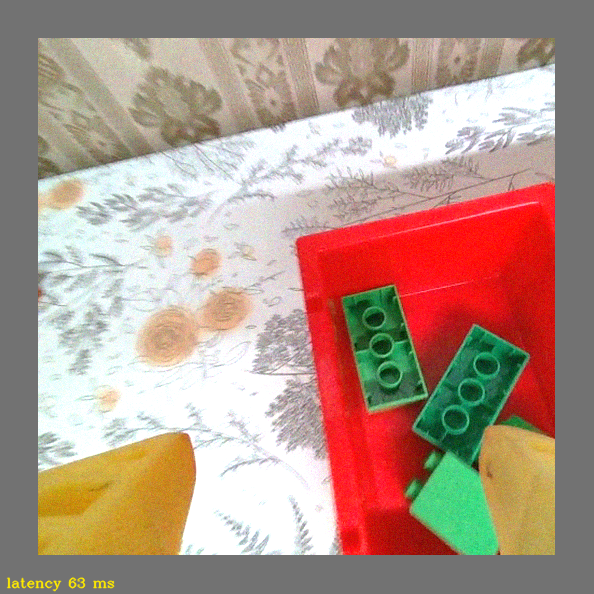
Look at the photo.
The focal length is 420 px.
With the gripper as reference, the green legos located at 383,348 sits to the right.
